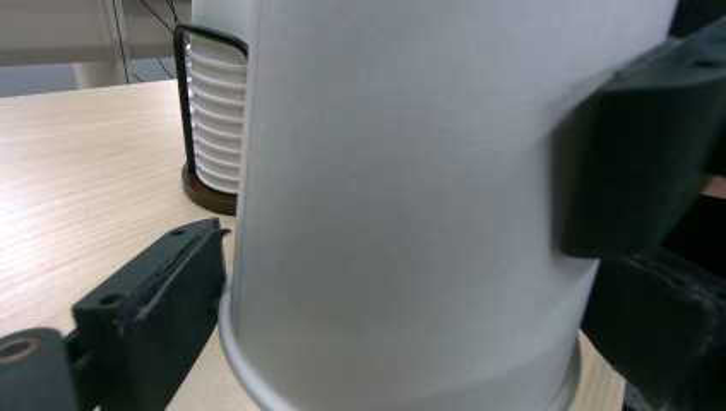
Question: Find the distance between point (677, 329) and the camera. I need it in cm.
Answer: The camera is 6.3 centimeters from point (677, 329).

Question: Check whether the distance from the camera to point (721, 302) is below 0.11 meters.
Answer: yes

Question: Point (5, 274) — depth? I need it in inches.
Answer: I'd say 8.2 inches.

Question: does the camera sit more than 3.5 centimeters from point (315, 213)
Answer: yes

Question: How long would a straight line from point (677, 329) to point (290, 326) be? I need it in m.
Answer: The distance is about 0.067 meters.

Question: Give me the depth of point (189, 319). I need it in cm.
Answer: About 7.5 centimeters.

